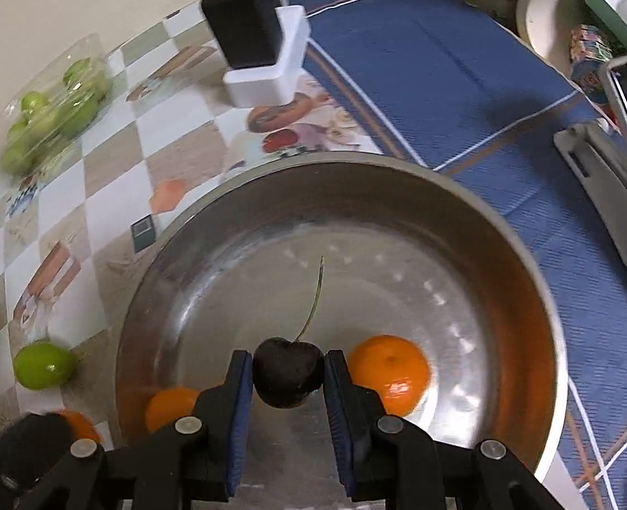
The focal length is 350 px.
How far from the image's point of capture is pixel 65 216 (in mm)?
249

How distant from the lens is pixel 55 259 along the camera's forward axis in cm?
23.4

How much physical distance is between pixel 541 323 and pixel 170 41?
43.5 centimetres

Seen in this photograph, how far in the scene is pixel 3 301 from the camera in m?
0.233

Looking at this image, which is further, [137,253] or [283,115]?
[283,115]

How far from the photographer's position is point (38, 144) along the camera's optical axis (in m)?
0.262

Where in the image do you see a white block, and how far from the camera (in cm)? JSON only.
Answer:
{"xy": [262, 87], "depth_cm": 23.1}

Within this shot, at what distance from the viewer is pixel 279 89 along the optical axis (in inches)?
9.18

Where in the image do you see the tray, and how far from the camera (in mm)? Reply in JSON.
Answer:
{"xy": [398, 246], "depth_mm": 187}

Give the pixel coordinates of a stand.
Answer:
(610, 194)

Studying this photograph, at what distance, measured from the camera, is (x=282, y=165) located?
183 millimetres

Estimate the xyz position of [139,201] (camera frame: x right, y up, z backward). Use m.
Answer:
(-0.132, 0.042, -0.236)

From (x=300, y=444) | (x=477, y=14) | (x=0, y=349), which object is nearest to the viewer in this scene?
(x=300, y=444)

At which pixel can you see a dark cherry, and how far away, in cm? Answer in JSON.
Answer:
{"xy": [287, 375], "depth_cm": 11.5}

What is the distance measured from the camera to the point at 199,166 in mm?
237

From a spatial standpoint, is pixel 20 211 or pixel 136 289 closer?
pixel 136 289

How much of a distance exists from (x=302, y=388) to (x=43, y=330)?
23.7 cm

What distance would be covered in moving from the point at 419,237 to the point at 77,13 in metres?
0.476

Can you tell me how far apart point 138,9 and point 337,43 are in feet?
0.942

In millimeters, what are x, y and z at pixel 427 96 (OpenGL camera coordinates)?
(87, 118, -227)

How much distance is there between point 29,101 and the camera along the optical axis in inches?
11.28
